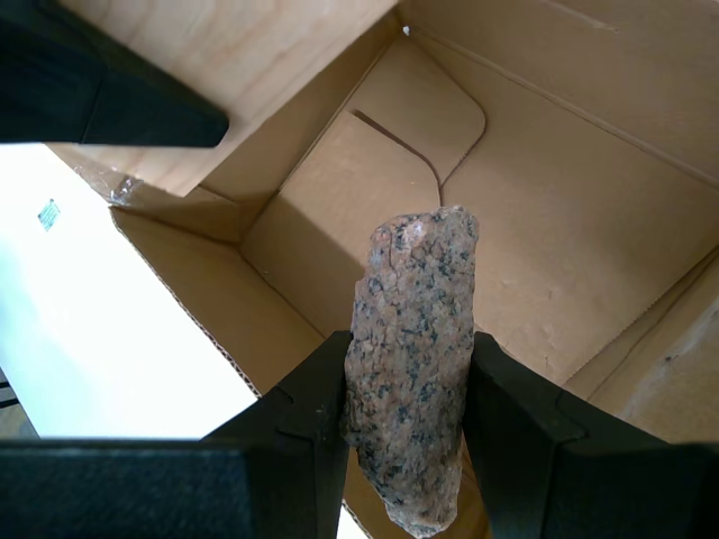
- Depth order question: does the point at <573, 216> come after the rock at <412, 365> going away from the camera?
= Yes.
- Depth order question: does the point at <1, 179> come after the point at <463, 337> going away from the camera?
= Yes.
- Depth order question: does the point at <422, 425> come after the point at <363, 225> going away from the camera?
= No.
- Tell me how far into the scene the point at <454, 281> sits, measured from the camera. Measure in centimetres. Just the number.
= 8.1
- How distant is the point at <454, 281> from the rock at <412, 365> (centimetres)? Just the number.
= 1.7
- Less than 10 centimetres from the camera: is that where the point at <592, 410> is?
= Yes.
